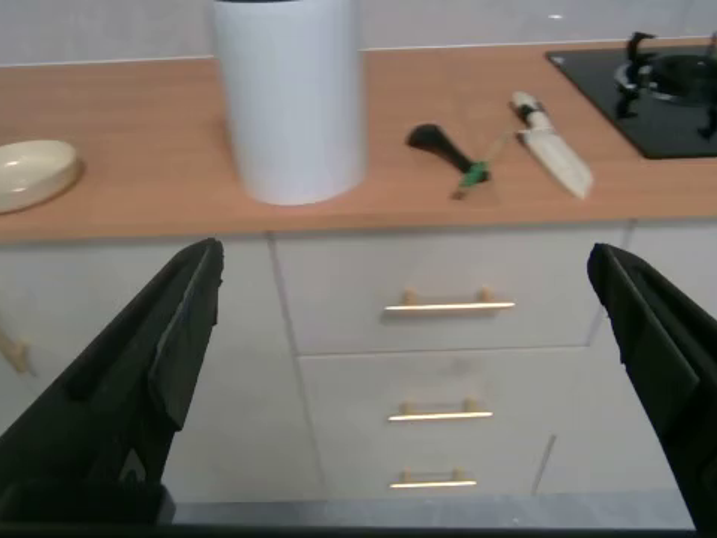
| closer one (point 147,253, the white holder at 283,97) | The white holder at 283,97 |
